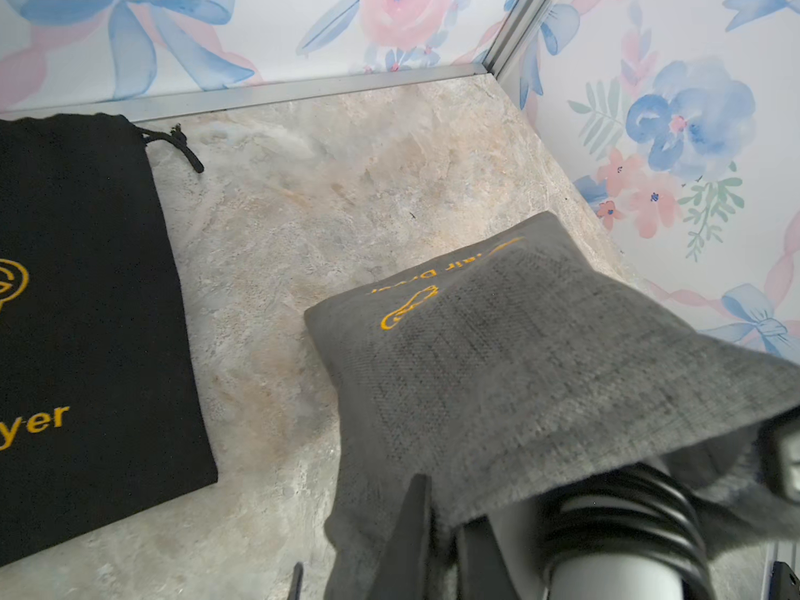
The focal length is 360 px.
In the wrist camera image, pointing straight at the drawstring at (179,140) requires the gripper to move up.
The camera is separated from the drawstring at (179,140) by 29.0 cm.
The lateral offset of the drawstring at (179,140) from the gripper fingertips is 21.2 cm left.
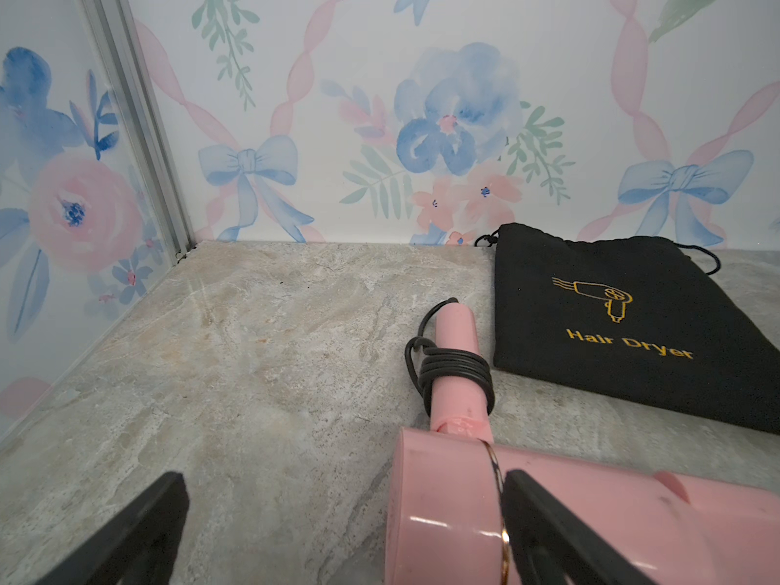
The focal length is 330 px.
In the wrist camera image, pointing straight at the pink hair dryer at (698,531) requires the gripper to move down.
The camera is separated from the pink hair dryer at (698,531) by 12.4 cm.
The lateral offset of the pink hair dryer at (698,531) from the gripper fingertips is 13.5 cm right.
